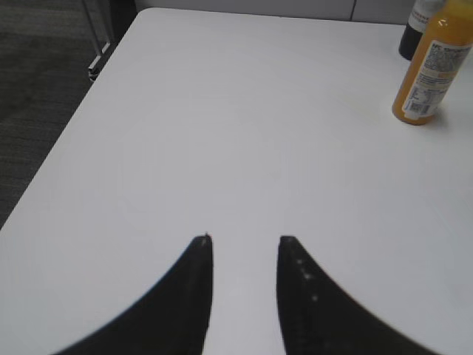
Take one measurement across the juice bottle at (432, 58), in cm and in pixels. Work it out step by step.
True span ≈ 5.2 cm
Opposite edges: (415, 51), (458, 70)
Span in the image = sqrt((458 - 415)^2 + (70 - 51)^2) = 47 px
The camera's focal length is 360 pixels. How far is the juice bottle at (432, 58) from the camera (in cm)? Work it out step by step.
Depth = focal length * true span / span in the image = 360 * 5.2 / 47 = 39.8 cm
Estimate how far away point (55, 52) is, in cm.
175.4
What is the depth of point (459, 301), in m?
0.337
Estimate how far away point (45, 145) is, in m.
1.359
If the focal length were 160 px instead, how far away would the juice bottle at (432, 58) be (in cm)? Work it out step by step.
Depth = focal length * true span / span in the image = 160 * 5.2 / 47 = 17.7 cm
